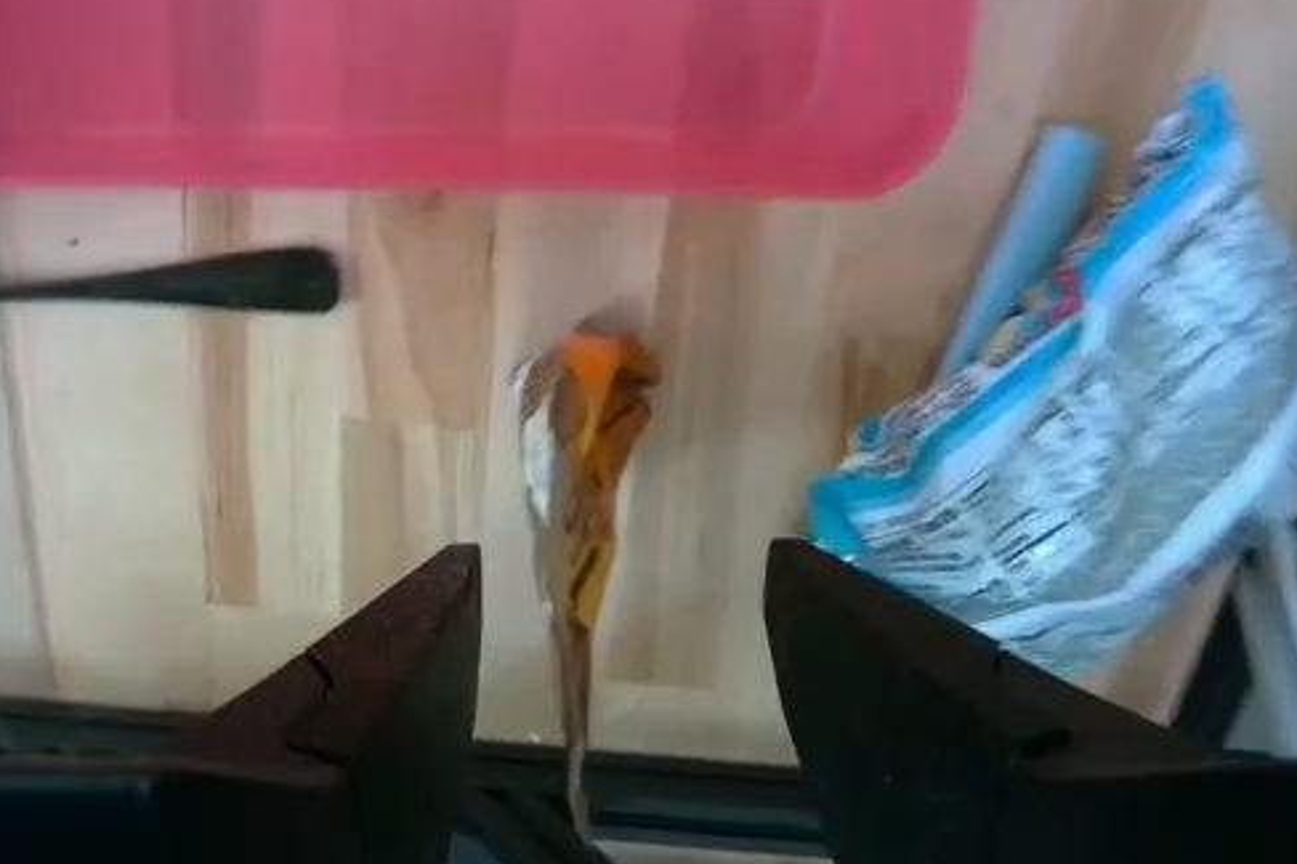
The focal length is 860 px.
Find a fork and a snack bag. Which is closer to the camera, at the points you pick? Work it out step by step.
Fork: at (38, 285), depth ~ 24.0 cm
Snack bag: at (1117, 445), depth ~ 19.0 cm
Depths: 19.0 < 24.0
Closer to the camera: snack bag
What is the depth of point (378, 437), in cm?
25.2
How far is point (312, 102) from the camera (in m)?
0.22
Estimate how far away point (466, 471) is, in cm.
25.5
